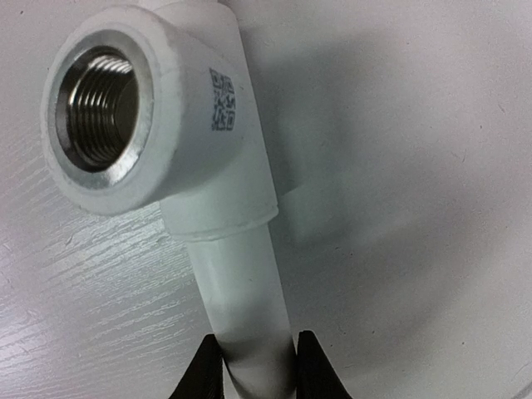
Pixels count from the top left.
<question>alignment move for the tee fitting seen at (178, 133)? (Unit: millimetres) Leave out the unit. Count right and up as positive.</question>
<answer>-15, 78</answer>
